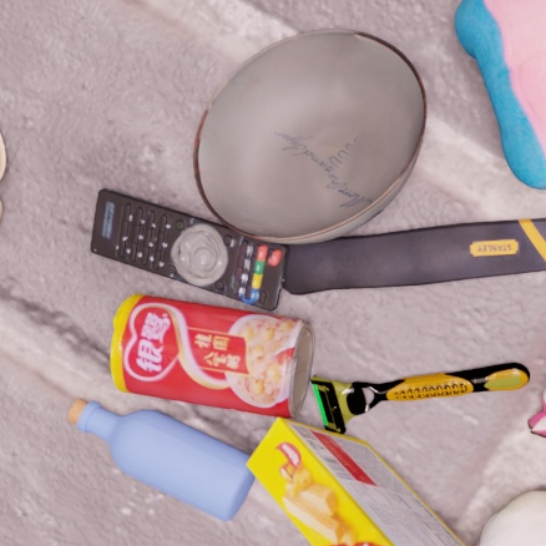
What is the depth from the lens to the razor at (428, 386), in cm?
76.0
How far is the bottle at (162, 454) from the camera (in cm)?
78.0
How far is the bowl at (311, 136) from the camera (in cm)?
71.7
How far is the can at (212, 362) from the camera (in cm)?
75.3
